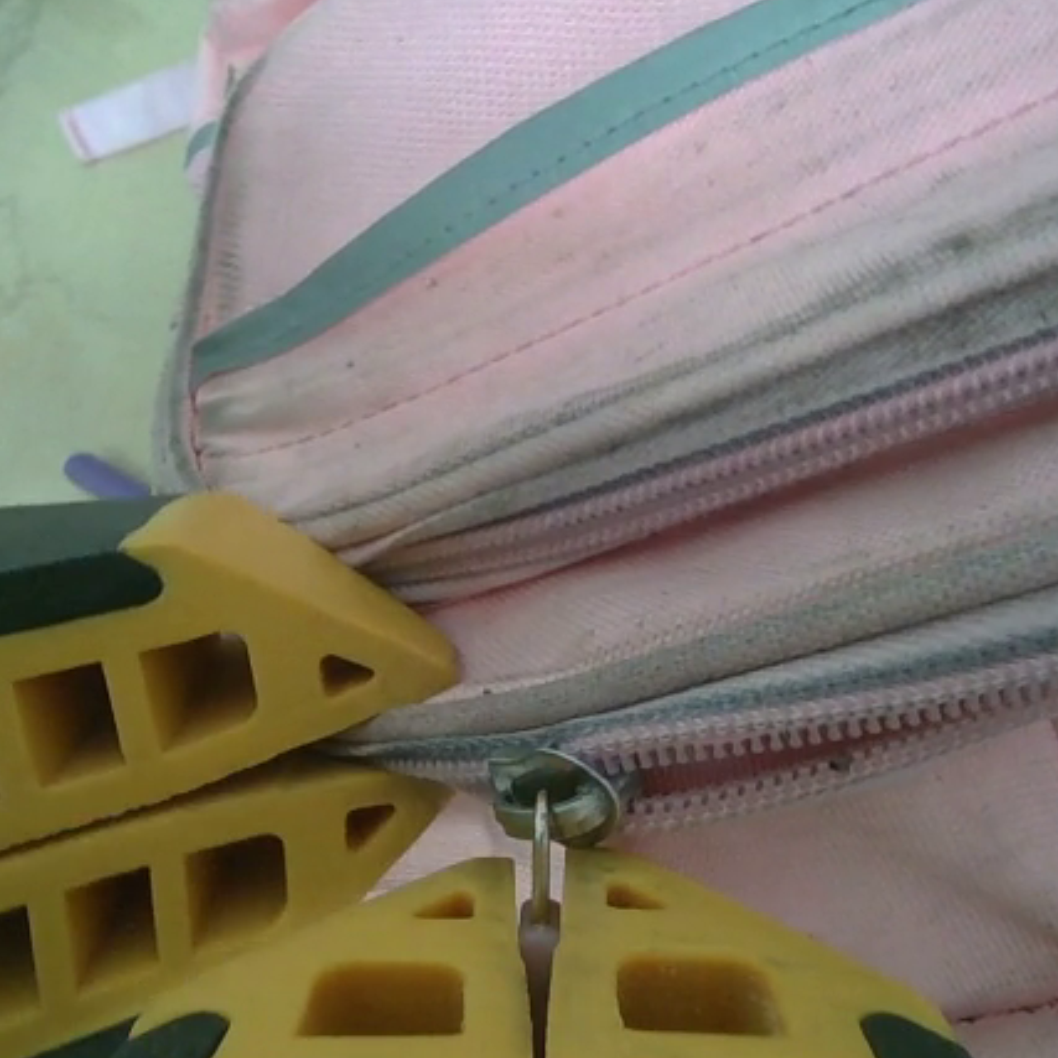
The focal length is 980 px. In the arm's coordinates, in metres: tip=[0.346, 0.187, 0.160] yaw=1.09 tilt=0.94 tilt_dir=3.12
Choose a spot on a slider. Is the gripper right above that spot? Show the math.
Slider: pixel (553, 791)
Going straight down, the gripper lands at: (901, 898)
Error right in the image: about 0.002 m
Error up in the image: about 0.010 m
Image right, in the arm's axes = (cos(yaw), sin(yaw)) = (cos(1.09), sin(1.09)) = (0.462, 0.887)
Image up, in the arm's axes = (-sin(yaw), cos(yaw)) = (-0.887, 0.462)
Move = error right * image right + error up * image up = 0.002 * (0.462, 0.887) + 0.010 * (-0.887, 0.462) = (-0.008, 0.006) m
New position = tip + move = (0.346, 0.187) + (-0.008, 0.006) = (0.338, 0.193) m
Distance to move = sqrt((-0.008)^2 + 0.006^2) = 0.010 m
Lined up (within 0.02 m)? 0.010 < 0.02, so yes
